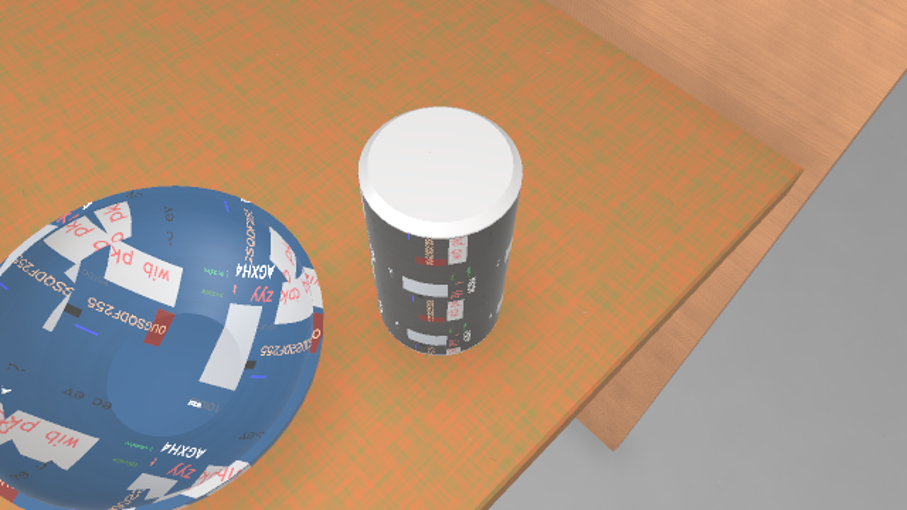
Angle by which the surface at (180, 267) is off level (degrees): 37 degrees
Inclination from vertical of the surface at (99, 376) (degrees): 60 degrees
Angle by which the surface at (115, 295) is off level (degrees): 35 degrees
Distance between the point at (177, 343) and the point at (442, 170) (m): 0.182 metres
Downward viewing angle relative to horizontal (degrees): 59 degrees
